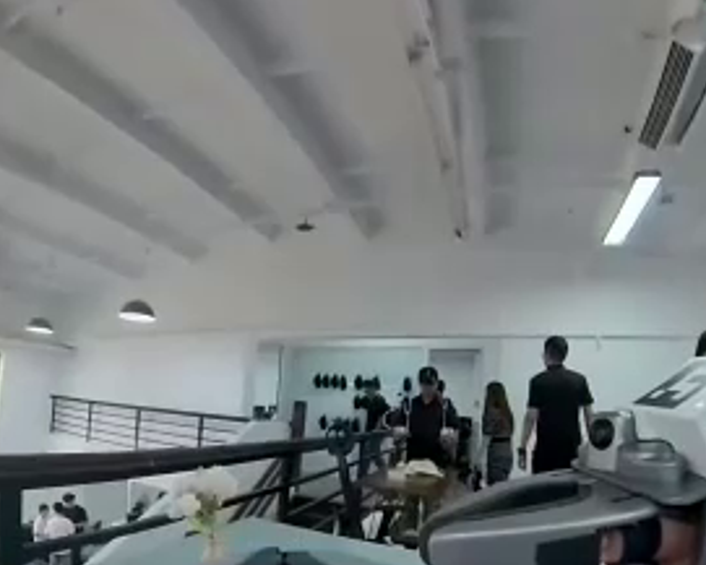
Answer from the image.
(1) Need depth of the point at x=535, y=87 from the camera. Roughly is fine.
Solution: 10ft
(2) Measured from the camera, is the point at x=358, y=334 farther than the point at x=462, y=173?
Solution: Yep
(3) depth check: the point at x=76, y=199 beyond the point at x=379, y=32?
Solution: Yep
